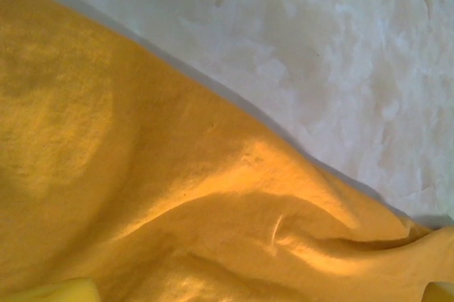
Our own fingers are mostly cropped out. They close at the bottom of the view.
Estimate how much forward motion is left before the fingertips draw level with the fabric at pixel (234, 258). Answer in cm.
7.8 centimetres
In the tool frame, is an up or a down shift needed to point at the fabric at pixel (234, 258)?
down
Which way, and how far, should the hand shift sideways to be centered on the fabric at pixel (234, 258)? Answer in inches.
0.6 inches left
